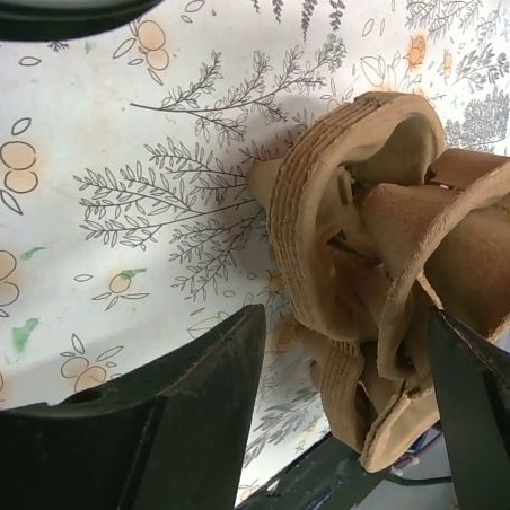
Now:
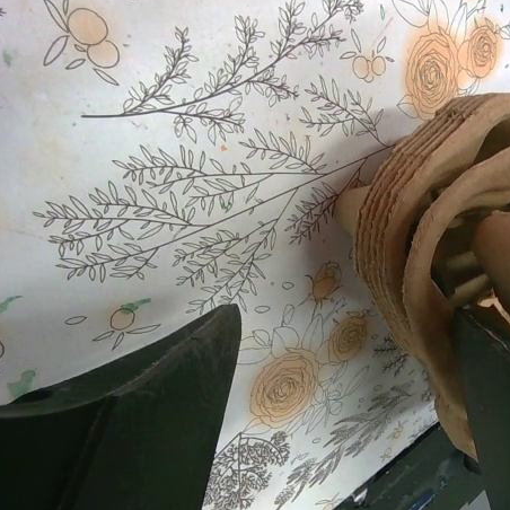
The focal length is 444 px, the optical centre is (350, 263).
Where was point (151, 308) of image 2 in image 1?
[145, 278]
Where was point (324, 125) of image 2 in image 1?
hidden
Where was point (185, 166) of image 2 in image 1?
[196, 160]
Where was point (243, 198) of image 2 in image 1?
[233, 195]
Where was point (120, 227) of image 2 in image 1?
[137, 201]
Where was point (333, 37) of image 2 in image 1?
[318, 81]
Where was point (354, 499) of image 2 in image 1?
[267, 488]
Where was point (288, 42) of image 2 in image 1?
[287, 78]
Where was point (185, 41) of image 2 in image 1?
[217, 61]
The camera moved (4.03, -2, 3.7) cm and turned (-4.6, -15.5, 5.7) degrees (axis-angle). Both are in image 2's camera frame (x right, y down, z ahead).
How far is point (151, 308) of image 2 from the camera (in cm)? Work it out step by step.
In image 1: (145, 278)
Lens distortion: small
Without the rotation = (145, 278) rotated by (4.6, 15.5, -5.7) degrees = (278, 255)
Disparity in x = 278 − 151 = 127 px
Pixels from centre = 278 − 350 = -72 px
Depth = (focal length × move right − pixels from centre × move ahead) / disparity = (444 × 4.03 − (-72) × 3.7) / 127 = (1789.32 − (-266.4)) / 127 = 2055.72 / 127 = 16.2 cm
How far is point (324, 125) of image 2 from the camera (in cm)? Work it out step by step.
In image 1: hidden, so can't triangulate
Estimated depth ≈ 18.9 cm
